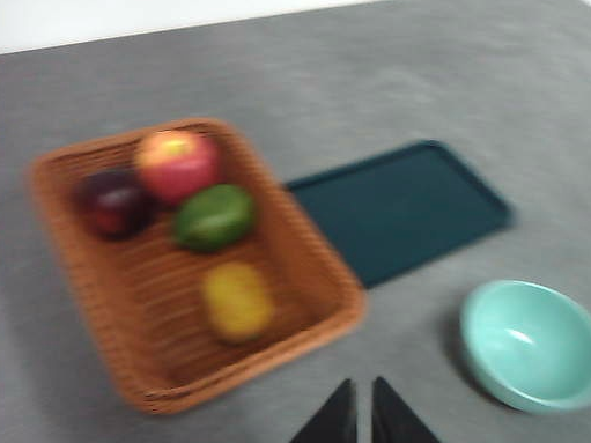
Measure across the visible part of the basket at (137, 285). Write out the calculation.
Physical size ≈ 19.6 cm
Opposite edges: (77, 299), (294, 200)
Size in the image = sqrt((294 - 77)^2 + (299 - 200)^2) = 239 px
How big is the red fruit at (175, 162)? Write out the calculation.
Physical size ≈ 7.7 cm
Opposite edges: (141, 181), (213, 143)
Size in the image = sqrt((213 - 141)^2 + (181 - 143)^2) = 81 px
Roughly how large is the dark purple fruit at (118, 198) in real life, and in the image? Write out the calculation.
Physical size ≈ 5.5 cm
Opposite edges: (88, 222), (139, 183)
Size in the image = sqrt((139 - 88)^2 + (222 - 183)^2) = 64 px
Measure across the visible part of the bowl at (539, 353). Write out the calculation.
Physical size ≈ 11.6 cm
Opposite edges: (526, 283), (548, 412)
Size in the image = sqrt((548 - 526)^2 + (412 - 283)^2) = 131 px
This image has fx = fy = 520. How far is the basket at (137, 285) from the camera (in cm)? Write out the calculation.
Depth = focal length * physical size / size in the image = 520 * 19.6 / 239 = 42.6 cm
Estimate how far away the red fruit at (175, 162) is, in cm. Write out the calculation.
Depth = focal length * physical size / size in the image = 520 * 7.7 / 81 = 49.4 cm
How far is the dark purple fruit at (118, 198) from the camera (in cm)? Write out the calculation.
Depth = focal length * physical size / size in the image = 520 * 5.5 / 64 = 44.7 cm
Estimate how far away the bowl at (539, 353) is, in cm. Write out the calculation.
Depth = focal length * physical size / size in the image = 520 * 11.6 / 131 = 46.0 cm
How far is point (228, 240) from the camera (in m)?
0.488
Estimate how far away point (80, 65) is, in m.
0.682
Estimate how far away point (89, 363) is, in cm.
42.7
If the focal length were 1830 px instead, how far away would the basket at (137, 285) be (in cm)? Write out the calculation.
Depth = focal length * physical size / size in the image = 1830 * 19.6 / 239 = 150.1 cm
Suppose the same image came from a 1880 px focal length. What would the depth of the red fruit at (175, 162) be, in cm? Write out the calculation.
Depth = focal length * physical size / size in the image = 1880 * 7.7 / 81 = 178.7 cm
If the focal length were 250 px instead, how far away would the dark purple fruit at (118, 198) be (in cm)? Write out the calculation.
Depth = focal length * physical size / size in the image = 250 * 5.5 / 64 = 21.5 cm
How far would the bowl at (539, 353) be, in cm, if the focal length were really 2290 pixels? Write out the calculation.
Depth = focal length * physical size / size in the image = 2290 * 11.6 / 131 = 202.8 cm
